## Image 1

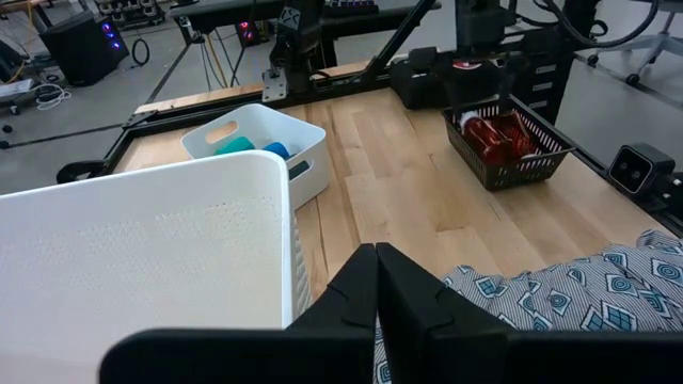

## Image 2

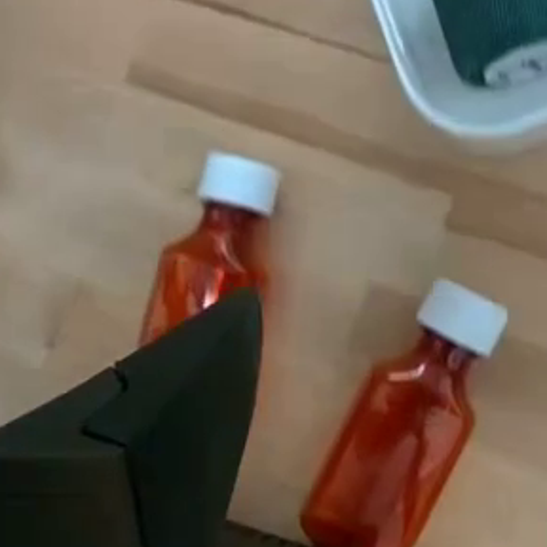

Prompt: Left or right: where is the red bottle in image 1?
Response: right

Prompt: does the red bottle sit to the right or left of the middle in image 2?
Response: right

